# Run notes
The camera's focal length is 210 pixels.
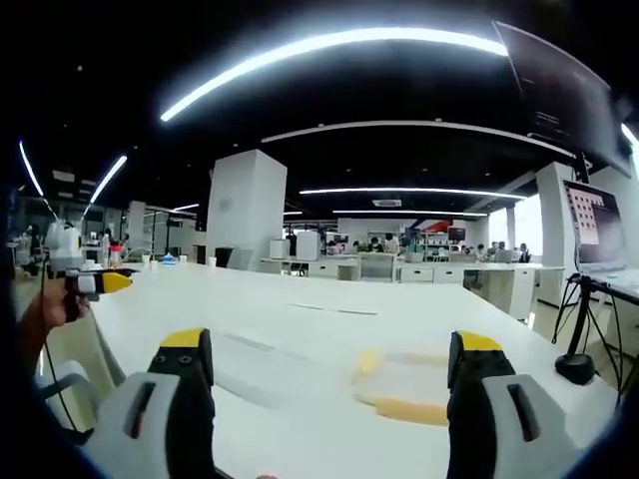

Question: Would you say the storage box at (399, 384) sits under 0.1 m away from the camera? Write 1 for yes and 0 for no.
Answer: 0

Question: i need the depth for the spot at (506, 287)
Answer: ~2.09 m.

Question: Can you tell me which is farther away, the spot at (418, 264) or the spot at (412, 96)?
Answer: The spot at (418, 264).

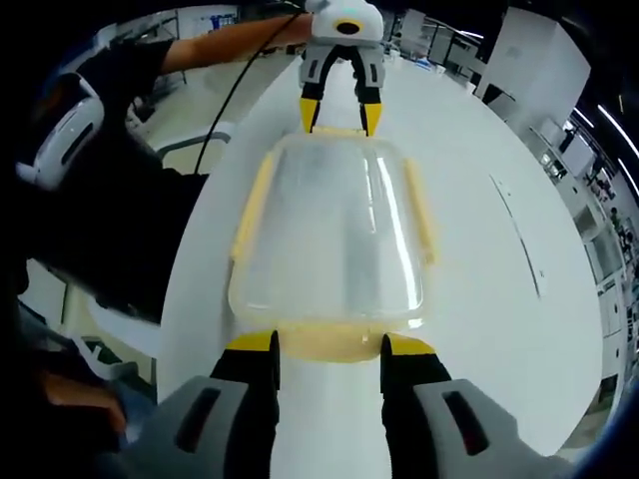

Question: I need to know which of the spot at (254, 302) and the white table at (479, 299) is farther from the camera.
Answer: The white table at (479, 299).

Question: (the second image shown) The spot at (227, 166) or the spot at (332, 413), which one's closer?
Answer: The spot at (332, 413).

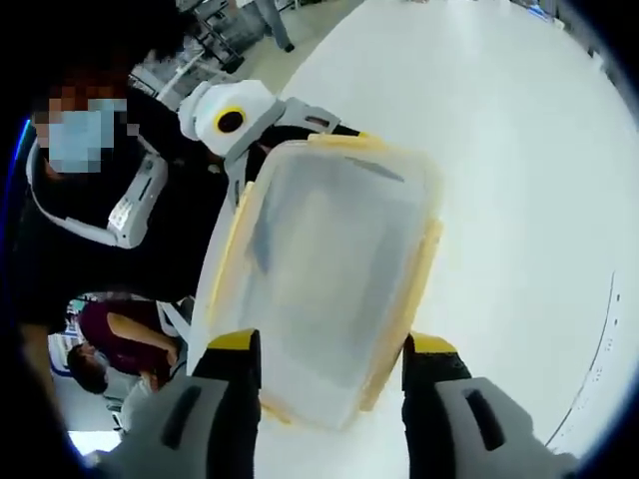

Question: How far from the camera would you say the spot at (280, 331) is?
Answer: ~0.21 m.

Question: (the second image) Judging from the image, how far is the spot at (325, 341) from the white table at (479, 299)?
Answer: ~0.24 m.

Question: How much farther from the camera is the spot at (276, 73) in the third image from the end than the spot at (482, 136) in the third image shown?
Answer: 1.53 m.

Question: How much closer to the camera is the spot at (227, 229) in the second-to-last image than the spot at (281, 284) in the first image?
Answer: 0.84 m.

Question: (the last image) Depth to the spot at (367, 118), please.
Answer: ~0.23 m.

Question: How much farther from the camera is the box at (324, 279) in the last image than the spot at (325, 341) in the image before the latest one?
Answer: 0.09 m.

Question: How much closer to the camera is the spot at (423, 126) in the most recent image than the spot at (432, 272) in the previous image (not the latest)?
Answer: 0.04 m.

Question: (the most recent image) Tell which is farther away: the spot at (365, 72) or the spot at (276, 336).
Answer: The spot at (365, 72).

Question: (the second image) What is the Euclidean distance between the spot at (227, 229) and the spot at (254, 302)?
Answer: ~0.12 m.

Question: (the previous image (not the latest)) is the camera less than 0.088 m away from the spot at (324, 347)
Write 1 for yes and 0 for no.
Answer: 0

